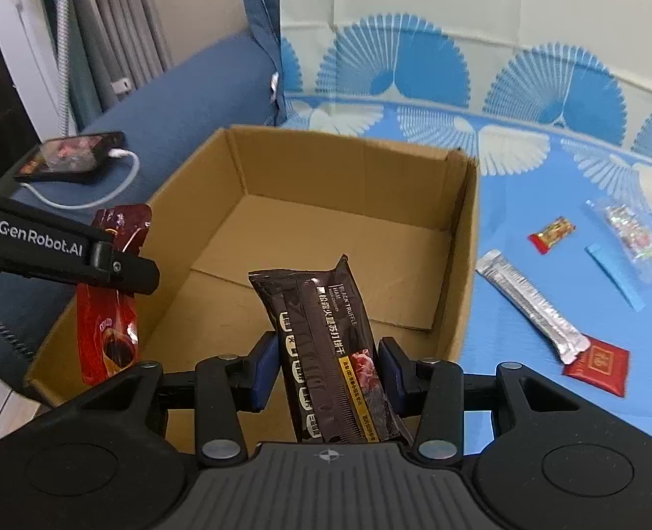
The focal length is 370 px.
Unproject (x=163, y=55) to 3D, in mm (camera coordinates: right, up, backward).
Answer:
(-470, 599, -859)

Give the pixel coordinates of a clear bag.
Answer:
(634, 237)

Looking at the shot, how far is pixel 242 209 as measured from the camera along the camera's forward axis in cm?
44.4

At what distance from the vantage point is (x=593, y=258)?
0.368 metres

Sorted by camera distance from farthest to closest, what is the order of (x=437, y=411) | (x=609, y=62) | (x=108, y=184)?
(x=609, y=62) → (x=108, y=184) → (x=437, y=411)

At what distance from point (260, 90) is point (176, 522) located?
0.614m

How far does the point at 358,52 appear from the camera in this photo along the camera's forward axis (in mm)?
552

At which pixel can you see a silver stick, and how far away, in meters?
[530,306], 0.340 meters

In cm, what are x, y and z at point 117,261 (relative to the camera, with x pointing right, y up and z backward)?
(-10.0, 0.1, -15.6)

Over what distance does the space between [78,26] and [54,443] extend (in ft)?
2.876

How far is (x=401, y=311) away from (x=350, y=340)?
0.214 metres

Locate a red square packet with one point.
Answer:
[597, 365]

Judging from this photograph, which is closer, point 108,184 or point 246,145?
point 108,184

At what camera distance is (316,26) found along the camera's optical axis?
1.754 ft

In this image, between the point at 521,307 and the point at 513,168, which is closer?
the point at 521,307

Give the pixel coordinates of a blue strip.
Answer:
(617, 278)

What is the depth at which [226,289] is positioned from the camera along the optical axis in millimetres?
372

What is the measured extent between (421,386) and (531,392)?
3.0cm

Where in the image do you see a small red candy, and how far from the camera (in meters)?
(552,234), 0.398 meters

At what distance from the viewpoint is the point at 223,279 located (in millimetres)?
380

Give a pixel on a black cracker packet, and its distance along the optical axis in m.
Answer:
[329,340], 0.128 m

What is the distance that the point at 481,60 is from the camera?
493 millimetres

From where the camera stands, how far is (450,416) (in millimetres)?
68
